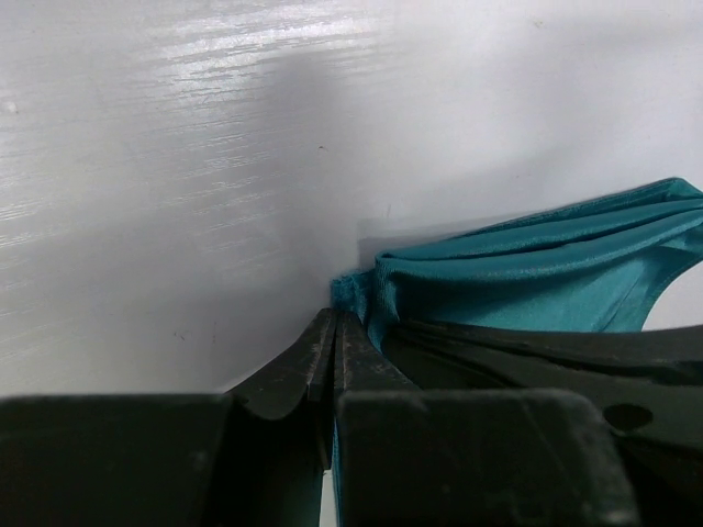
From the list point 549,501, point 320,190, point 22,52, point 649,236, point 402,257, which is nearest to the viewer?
point 549,501

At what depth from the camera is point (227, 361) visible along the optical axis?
5.38 inches

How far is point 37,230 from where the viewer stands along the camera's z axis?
0.097 metres

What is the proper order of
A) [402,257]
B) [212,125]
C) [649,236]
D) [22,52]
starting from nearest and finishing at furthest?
[22,52], [212,125], [402,257], [649,236]

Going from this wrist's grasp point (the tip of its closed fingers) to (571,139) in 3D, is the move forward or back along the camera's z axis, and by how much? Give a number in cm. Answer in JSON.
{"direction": "forward", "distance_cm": 3.9}

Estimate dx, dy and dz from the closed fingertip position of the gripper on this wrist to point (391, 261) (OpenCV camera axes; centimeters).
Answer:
(1.9, -1.9, 0.1)

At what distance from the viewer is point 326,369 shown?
0.092 metres

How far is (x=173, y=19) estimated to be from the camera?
9.7 cm

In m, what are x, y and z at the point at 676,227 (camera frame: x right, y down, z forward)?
(0.161, -0.021, 0.213)

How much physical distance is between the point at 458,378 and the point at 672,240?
18.2 centimetres

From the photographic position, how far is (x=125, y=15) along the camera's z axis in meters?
0.092

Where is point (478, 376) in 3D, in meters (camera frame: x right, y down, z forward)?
(0.032, 0.027, 0.111)

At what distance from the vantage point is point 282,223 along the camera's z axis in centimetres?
12.9

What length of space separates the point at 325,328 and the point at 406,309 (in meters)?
0.050

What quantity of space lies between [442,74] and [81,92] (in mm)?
104

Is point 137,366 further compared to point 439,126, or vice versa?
point 439,126

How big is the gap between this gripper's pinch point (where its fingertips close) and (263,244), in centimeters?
3.8

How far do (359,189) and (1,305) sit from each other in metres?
0.099

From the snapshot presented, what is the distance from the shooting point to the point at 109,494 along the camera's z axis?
0.030 m

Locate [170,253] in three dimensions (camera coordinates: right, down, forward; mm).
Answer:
(-49, -4, 115)

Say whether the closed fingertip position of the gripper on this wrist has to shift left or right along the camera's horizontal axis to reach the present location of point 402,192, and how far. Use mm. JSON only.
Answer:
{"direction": "right", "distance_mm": 22}

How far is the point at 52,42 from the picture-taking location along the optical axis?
0.087 metres

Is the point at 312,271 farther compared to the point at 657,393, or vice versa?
the point at 312,271

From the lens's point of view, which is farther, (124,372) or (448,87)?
(448,87)

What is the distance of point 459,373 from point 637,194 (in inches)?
6.82

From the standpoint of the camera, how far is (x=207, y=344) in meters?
0.131

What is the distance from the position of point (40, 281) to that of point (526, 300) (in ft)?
0.577
